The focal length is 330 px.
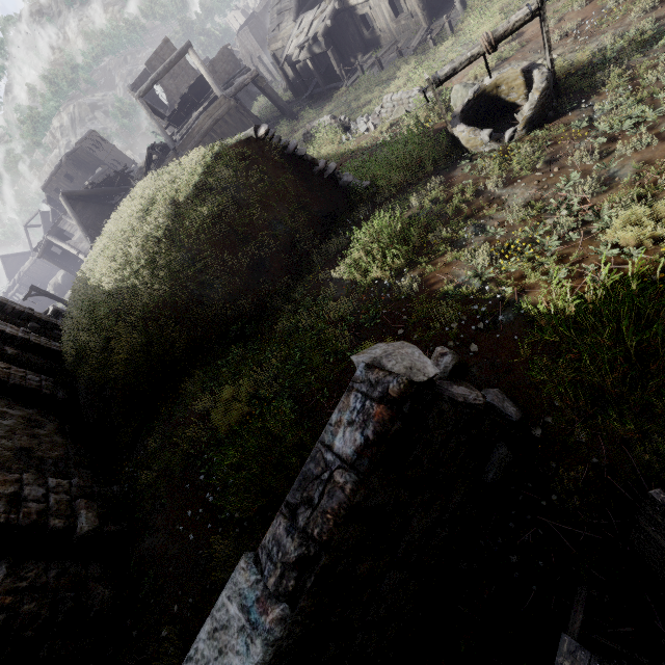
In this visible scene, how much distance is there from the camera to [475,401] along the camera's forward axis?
256 centimetres

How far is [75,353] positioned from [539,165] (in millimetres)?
10724

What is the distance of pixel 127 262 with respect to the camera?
7508 millimetres

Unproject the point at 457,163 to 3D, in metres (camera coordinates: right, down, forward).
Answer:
(2.84, -3.83, 7.55)

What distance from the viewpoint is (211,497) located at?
14.8 ft

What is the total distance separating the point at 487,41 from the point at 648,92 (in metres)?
2.95

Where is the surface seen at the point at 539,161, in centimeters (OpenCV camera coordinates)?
(383, -316, 615)

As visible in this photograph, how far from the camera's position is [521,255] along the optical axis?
5008 mm

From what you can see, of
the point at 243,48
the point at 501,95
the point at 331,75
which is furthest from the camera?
the point at 243,48

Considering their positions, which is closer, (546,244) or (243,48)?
(546,244)

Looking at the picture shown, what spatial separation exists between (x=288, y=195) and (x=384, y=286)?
352 cm

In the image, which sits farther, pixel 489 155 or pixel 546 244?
pixel 489 155

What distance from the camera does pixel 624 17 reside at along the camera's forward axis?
7.98 meters

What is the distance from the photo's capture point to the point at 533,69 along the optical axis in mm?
6934

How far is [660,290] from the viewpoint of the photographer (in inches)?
132

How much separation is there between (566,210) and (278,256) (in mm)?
5492

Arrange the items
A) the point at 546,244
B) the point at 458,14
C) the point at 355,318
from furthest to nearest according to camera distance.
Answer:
the point at 458,14 > the point at 355,318 > the point at 546,244

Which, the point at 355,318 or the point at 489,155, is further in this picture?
the point at 489,155

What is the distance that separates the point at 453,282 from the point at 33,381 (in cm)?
1035

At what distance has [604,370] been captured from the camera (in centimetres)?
297

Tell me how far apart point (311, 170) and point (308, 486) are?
25.8ft

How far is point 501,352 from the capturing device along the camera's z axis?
13.6ft

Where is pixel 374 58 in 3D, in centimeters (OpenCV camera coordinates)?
(241, -1571, 1908)
